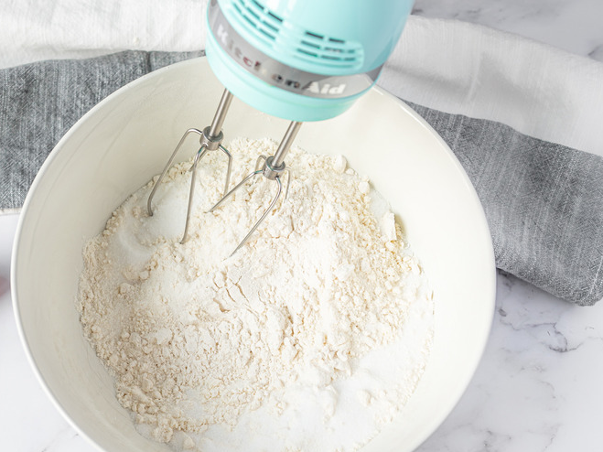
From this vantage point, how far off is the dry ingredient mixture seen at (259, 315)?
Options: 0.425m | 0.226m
0.425m

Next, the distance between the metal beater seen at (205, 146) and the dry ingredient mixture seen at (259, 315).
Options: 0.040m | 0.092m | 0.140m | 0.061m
0.092m

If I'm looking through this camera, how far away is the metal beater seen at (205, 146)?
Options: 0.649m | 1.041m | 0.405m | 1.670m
0.405m

